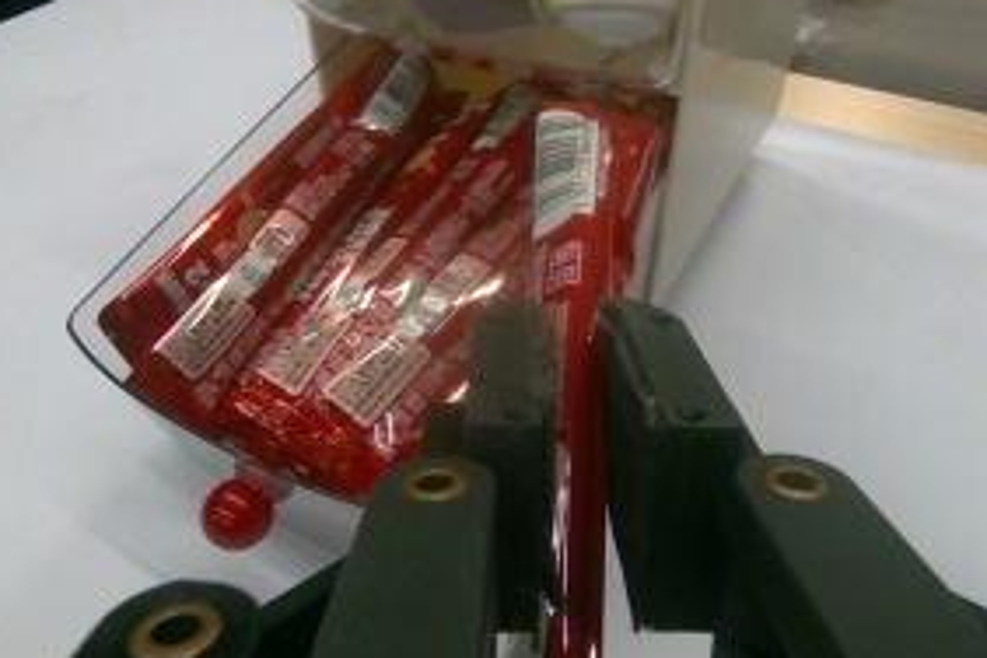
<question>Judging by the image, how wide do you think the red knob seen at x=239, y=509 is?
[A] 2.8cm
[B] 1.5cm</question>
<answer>B</answer>
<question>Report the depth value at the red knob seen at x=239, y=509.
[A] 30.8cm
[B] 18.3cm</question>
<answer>B</answer>
